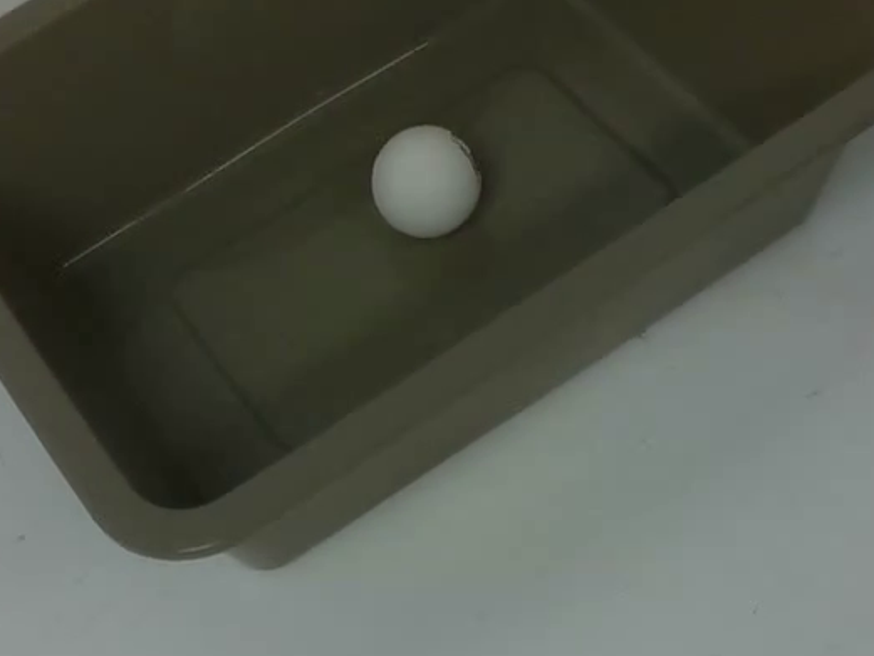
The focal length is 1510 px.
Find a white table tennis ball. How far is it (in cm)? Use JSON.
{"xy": [423, 165], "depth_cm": 53.3}
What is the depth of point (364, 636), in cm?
49.1
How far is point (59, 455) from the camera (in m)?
0.44
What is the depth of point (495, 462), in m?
0.52
